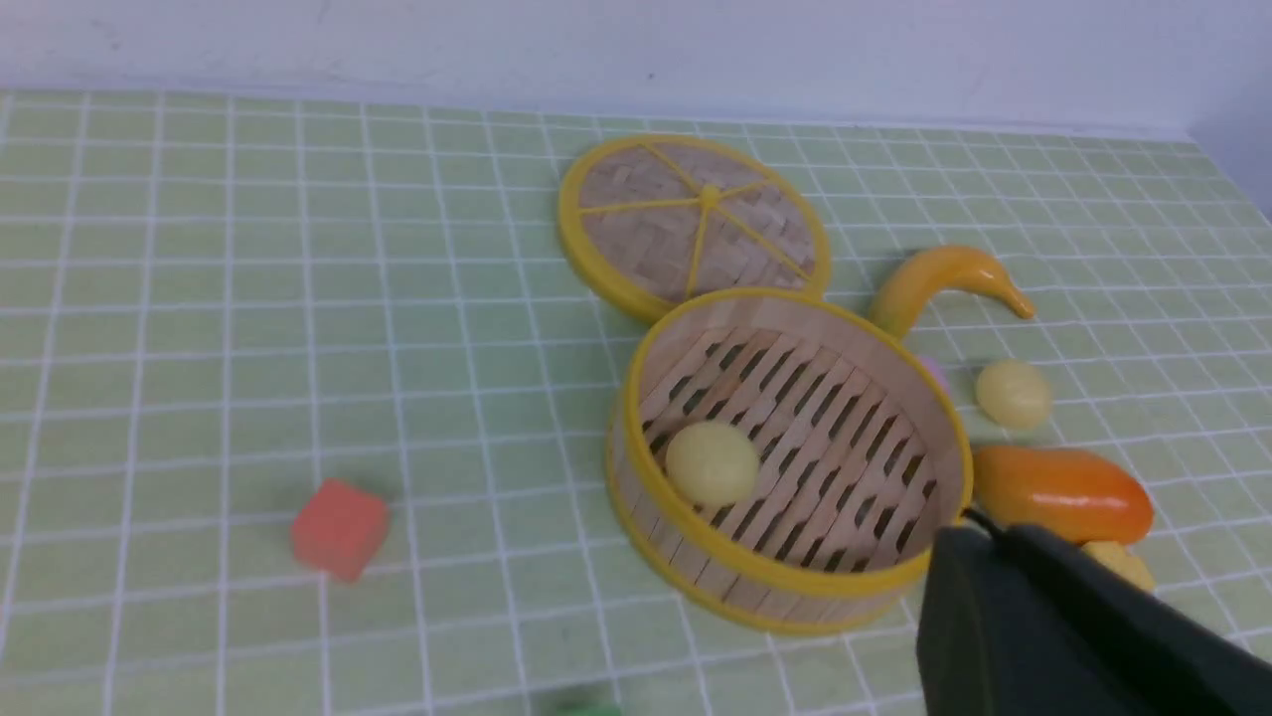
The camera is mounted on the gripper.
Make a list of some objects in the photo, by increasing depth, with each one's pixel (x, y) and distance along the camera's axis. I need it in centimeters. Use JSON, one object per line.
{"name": "red block", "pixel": [342, 527], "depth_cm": 46.6}
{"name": "round bamboo steamer basket", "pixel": [864, 453], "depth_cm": 59.6}
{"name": "round bamboo steamer basket", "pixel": [652, 224], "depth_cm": 69.0}
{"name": "yellow toy banana", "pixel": [896, 306], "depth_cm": 69.3}

